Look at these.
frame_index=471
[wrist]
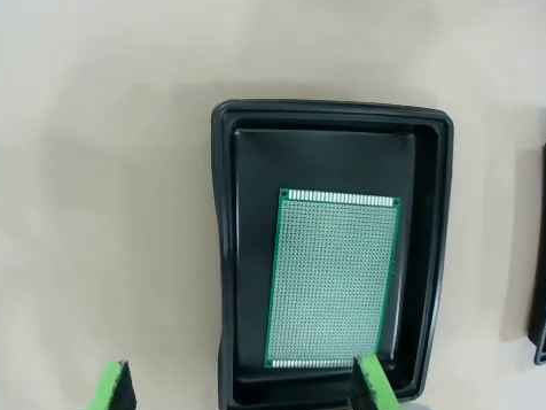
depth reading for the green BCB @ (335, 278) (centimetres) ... 26.3
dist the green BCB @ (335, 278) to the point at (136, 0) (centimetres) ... 21.4
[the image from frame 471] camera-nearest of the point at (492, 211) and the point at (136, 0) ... point at (136, 0)
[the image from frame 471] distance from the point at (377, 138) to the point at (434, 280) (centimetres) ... 9.6
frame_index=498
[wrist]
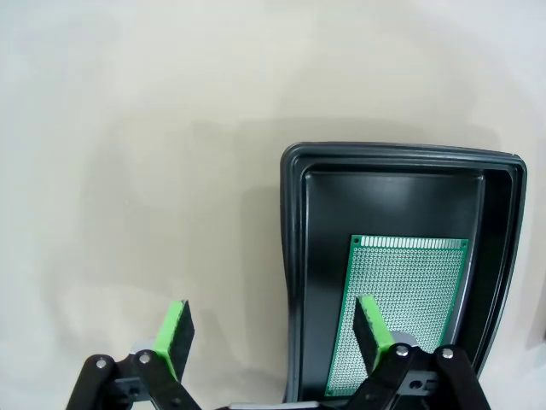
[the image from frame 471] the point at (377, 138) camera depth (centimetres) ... 25.5
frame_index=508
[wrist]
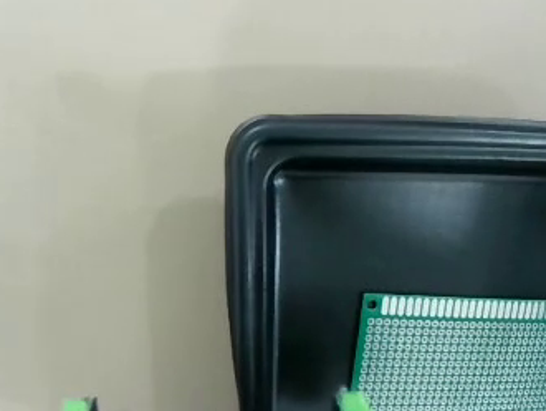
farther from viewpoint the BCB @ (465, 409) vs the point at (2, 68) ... BCB @ (465, 409)
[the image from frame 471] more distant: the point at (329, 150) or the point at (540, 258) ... point at (540, 258)
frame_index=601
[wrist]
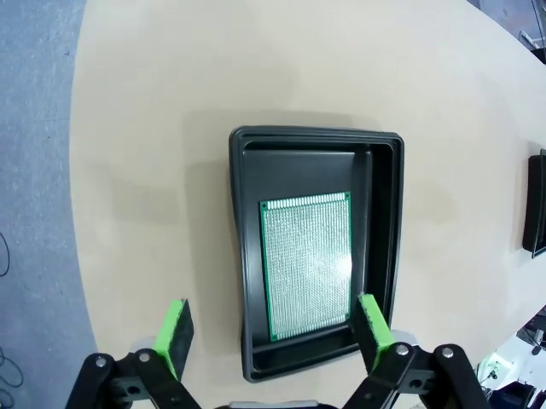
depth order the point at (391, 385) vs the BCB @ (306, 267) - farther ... BCB @ (306, 267)
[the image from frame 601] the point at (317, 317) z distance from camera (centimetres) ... 26.0
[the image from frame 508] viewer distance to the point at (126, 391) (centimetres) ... 16.8
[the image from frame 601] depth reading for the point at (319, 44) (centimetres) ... 22.7
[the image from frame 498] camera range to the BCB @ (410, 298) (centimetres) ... 17.7
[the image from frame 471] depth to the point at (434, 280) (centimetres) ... 24.6
